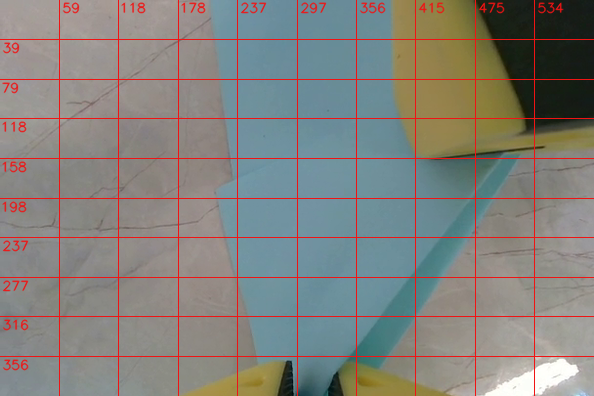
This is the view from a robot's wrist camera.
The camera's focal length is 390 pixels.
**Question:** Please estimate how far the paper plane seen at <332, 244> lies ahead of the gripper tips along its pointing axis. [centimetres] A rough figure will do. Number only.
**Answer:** 3

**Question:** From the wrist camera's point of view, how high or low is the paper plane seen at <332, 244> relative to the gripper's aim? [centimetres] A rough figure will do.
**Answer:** up: 2

